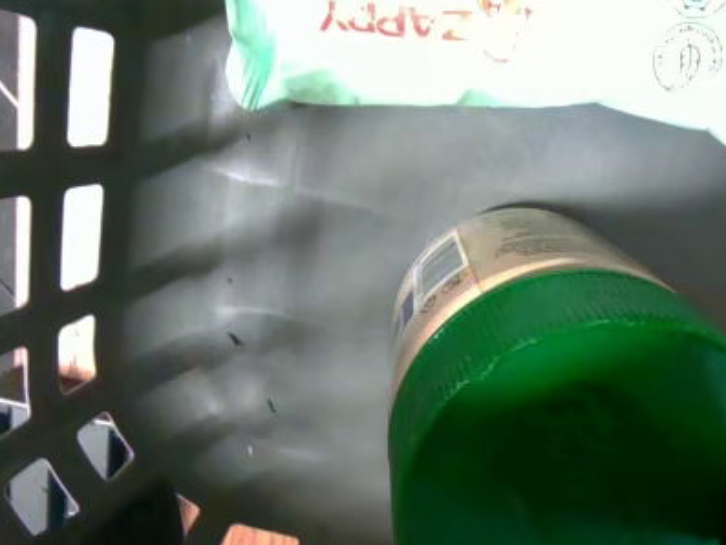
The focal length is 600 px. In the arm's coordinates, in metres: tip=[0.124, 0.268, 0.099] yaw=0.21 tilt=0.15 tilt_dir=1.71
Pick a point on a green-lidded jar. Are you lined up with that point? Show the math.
Green-lidded jar: at (586, 416)
Where the gripper would land: (441, 510)
Gap right in the picture ≈ 0.021 m
Gap up in the picture ≈ 0.020 m
Picture right, in the arm's axes = (cos(yaw), sin(yaw)) = (cos(0.21), sin(0.21)) = (0.978, 0.208)
Picture up, in the arm's axes = (-sin(yaw), cos(yaw)) = (-0.208, 0.978)
Move = gap right × picture right + gap up × picture up = 0.021 × (0.978, 0.208) + 0.020 × (-0.208, 0.978) = (0.016, 0.024) m
Goal = tip + move = (0.124, 0.268) + (0.016, 0.024) = (0.140, 0.292) m
Distance to move = √(0.016² + 0.024²) = 0.029 m
Lined up (within 0.02 m)? 0.029 ≥ 0.02, so no
